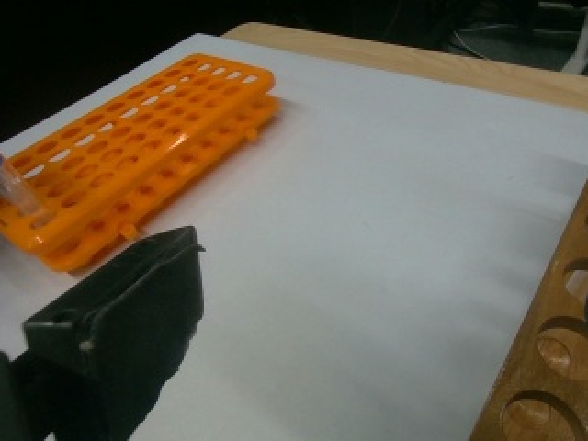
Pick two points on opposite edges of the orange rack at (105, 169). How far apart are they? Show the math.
Actual size: about 23.5 cm
Edges: (4, 236), (272, 84)
Size in pixels = sqrt((272 - 4)^2 + (236 - 84)^2) = 308 px
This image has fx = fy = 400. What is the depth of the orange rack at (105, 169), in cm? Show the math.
Distance = focal length * actual size / size in pixels = 400 * 23.5 / 308 = 30.5 cm
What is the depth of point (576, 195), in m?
0.287
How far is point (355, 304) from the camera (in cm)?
25.1
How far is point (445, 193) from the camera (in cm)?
30.6
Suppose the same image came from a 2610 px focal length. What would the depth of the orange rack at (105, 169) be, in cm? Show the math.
Distance = focal length * actual size / size in pixels = 2610 * 23.5 / 308 = 199.1 cm
